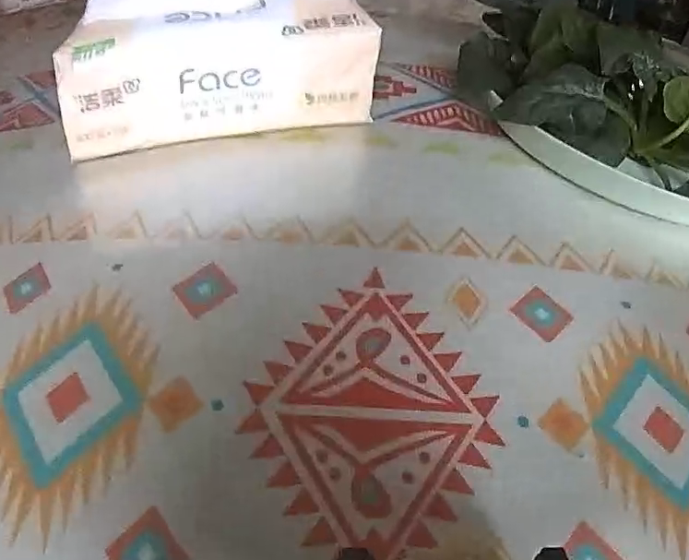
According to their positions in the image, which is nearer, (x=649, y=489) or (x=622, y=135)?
(x=649, y=489)

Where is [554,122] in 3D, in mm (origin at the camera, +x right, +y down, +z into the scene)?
(87, -73, 232)

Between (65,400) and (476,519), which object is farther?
(65,400)

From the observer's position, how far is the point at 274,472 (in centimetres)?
13.9

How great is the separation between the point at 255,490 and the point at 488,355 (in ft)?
0.27

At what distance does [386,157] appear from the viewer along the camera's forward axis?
0.810 feet

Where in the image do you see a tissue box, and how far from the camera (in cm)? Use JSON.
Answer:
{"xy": [219, 72], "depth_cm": 22.4}

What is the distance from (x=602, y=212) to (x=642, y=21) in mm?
3592

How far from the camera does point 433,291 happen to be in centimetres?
18.8

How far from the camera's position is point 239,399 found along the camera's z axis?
6.08 inches

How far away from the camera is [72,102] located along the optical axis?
0.694 feet

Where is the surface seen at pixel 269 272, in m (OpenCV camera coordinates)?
(-0.025, -0.003, 0.191)

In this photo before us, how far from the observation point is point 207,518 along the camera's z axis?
129 millimetres

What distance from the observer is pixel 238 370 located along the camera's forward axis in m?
0.16

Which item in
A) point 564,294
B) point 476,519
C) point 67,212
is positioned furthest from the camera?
point 67,212

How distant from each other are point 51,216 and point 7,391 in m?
0.09

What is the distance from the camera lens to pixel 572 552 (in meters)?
0.12

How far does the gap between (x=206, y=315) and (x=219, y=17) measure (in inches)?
5.30
